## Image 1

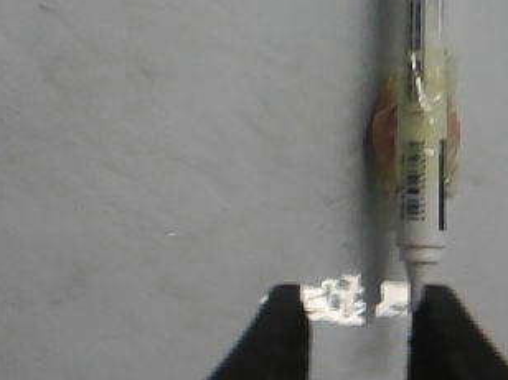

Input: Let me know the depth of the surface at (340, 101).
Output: Looks like 0.258 meters.
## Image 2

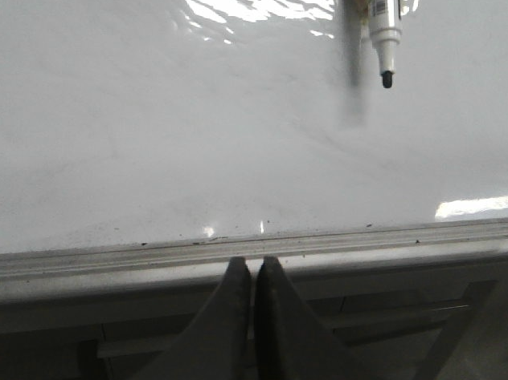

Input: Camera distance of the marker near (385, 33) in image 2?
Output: The depth is 0.193 meters.
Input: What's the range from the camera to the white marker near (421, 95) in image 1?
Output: The camera is 0.245 meters from the white marker near (421, 95) in image 1.
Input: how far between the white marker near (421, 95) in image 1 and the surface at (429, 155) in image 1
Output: ~0.019 meters
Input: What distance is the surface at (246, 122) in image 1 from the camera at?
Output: I'd estimate 0.252 meters.
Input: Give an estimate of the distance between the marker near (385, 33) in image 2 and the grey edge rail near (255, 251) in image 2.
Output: Around 0.124 meters, point to point.
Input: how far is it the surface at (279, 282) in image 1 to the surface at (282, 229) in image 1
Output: I get 0.016 meters.
